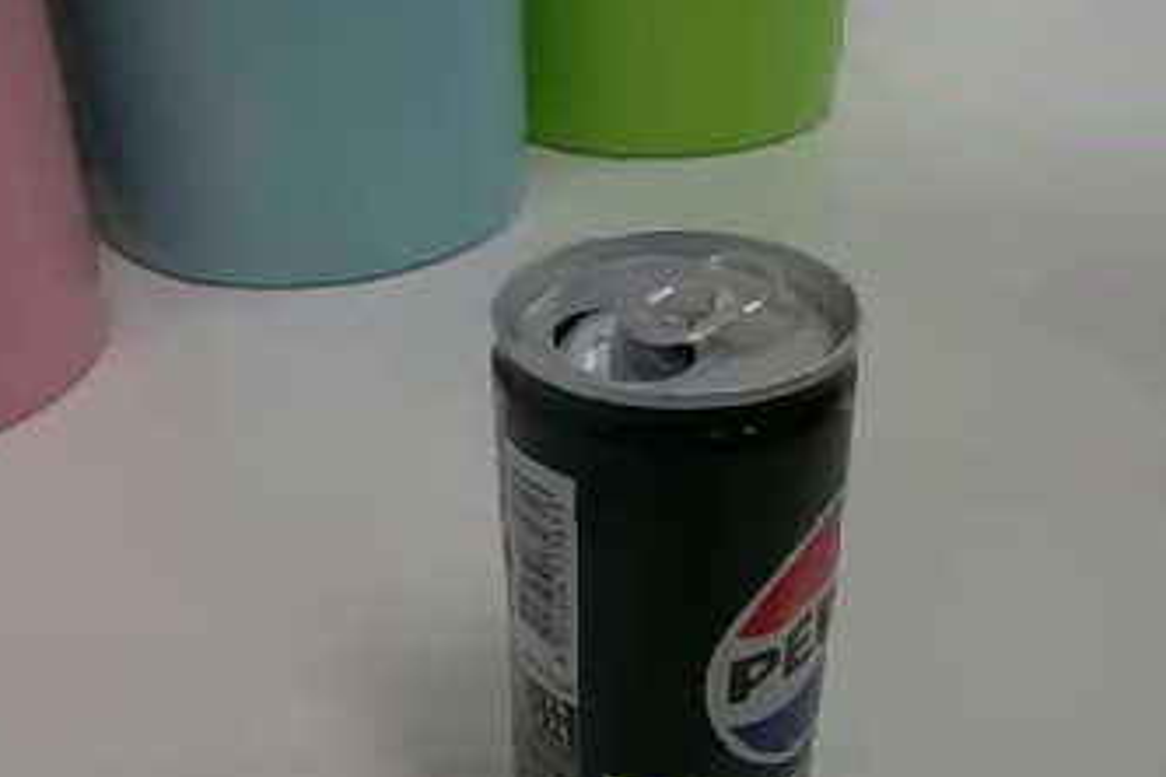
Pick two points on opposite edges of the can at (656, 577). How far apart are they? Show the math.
Physical size ≈ 4.9 cm
Edge pixels: (509, 577), (835, 577)
Apparent size = 835 − 509 = 326 px
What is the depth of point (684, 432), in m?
0.177
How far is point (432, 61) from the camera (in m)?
0.418
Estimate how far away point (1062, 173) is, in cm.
50.5
